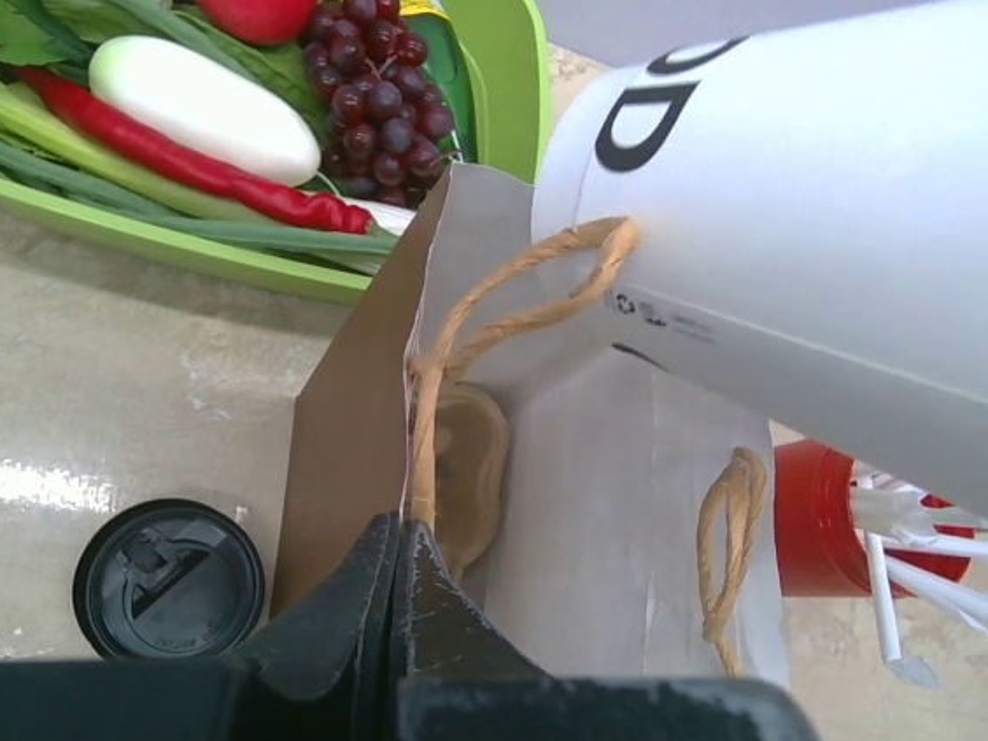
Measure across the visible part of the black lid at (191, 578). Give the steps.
Actual size ≈ 9.5 cm
Edge pixels: (74, 578), (263, 578)
Apparent size = 263 - 74 = 189 px
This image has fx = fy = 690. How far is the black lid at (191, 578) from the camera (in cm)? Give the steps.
Distance from the camera = focal length × actual size / apparent size = 690 × 9.5 / 189 = 34.7 cm
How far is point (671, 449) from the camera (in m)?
0.252
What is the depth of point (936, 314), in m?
0.095
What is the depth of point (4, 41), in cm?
33.0
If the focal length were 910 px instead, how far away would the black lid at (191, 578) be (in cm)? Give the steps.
Distance from the camera = focal length × actual size / apparent size = 910 × 9.5 / 189 = 45.7 cm
